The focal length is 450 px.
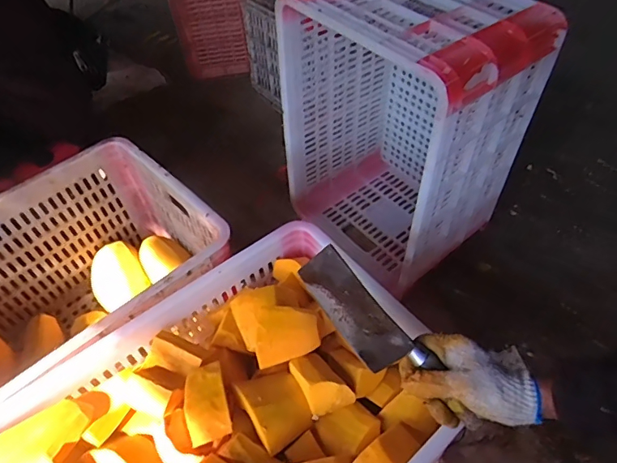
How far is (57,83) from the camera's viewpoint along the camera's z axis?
81.9 cm

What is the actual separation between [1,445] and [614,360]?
942mm

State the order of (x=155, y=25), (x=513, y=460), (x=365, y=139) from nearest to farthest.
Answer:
(x=513, y=460), (x=365, y=139), (x=155, y=25)

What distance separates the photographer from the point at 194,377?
55.4cm

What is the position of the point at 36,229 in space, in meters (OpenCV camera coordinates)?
(-0.478, -0.005, 0.816)

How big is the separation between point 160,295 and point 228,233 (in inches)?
5.01

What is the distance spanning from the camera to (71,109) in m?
0.858

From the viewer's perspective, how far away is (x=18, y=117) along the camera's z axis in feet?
2.551

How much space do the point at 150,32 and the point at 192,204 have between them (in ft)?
3.887

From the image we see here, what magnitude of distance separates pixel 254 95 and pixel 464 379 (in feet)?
3.713

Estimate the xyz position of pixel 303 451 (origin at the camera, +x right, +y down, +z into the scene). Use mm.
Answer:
(-5, 258, 543)

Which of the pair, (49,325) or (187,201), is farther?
(49,325)

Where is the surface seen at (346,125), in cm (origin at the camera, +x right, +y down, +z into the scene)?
(8.6, -23.8, 100.2)

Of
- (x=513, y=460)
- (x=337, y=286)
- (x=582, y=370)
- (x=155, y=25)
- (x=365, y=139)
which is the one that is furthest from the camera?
(x=155, y=25)

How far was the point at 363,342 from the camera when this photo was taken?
0.525 meters

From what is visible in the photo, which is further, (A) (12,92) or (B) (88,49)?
(B) (88,49)

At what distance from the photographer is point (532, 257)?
3.157 feet

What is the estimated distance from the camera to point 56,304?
3.030 ft

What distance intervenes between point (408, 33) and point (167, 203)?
1.654ft

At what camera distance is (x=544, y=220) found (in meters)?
1.013

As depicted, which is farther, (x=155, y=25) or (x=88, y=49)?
(x=155, y=25)

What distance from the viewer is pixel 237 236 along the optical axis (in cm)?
108.7

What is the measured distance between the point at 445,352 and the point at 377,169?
69.8 centimetres
